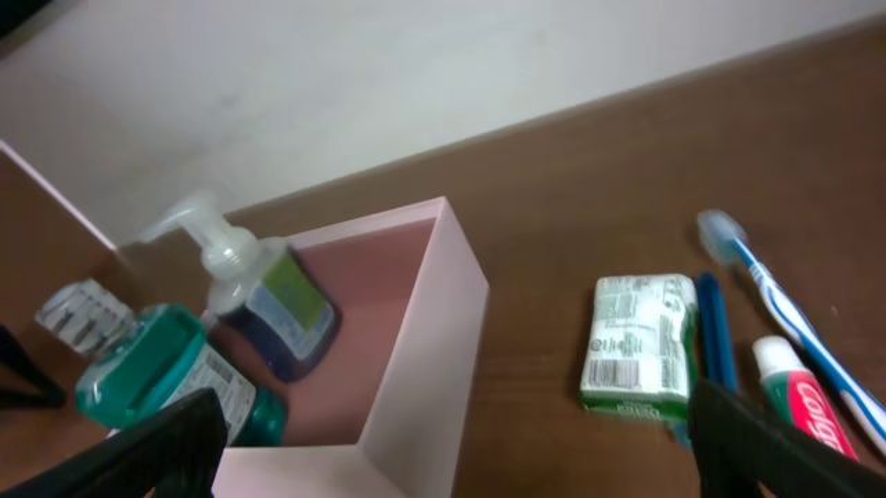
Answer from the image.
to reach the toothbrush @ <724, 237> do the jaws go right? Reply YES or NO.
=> YES
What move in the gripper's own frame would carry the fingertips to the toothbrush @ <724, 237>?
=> right 18.1 cm, down 4.1 cm and forward 19.2 cm
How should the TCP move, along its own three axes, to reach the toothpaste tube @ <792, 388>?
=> right 15.9 cm, down 7.0 cm and forward 8.6 cm
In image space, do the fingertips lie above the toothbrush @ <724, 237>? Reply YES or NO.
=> NO
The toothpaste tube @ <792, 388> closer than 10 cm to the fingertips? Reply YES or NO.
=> NO
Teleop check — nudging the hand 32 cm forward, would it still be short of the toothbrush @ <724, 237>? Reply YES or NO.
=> NO
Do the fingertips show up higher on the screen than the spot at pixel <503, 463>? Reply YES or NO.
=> YES
